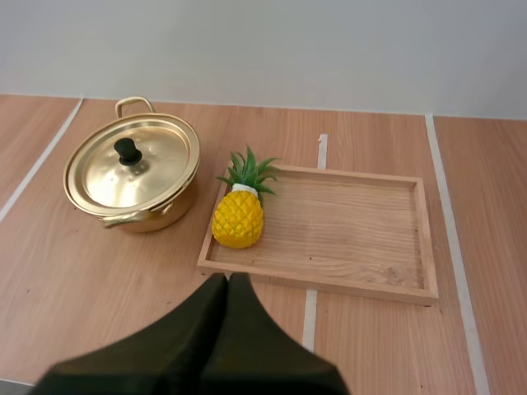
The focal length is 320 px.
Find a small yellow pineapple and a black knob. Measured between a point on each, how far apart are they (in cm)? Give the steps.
Small yellow pineapple: at (240, 216), depth ~ 34.8 cm
Black knob: at (126, 150), depth ~ 37.4 cm
Gap in the image plane ~ 15.6 cm
Depth gap = 37.4 - 34.8 = 2.6 cm
Straight-line distance = sqrt(gap in the image plane**2 + depth gap**2) = sqrt(15.6**2 + 2.6**2) = 15.8 cm
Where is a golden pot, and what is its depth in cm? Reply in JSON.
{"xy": [133, 174], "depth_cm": 38.0}
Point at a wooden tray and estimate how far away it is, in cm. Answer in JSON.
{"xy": [354, 231], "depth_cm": 39.2}
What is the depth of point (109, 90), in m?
0.573
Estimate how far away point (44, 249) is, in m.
0.416
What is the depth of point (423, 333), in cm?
32.8
